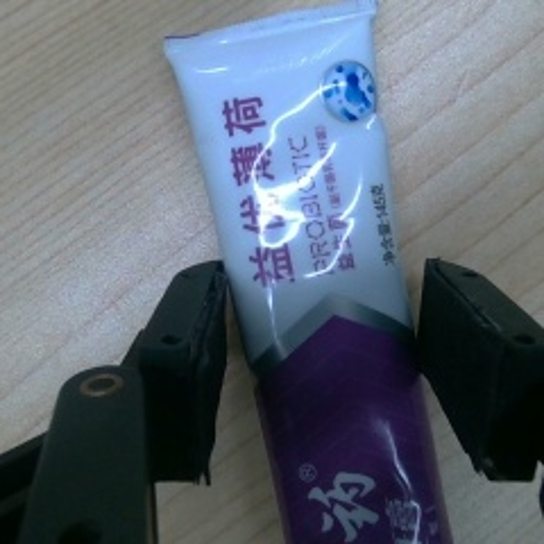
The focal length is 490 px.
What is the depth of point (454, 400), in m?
0.08
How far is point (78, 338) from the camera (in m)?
0.12
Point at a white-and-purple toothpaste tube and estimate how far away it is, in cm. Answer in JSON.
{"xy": [273, 73], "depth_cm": 9.9}
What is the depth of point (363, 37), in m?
0.10
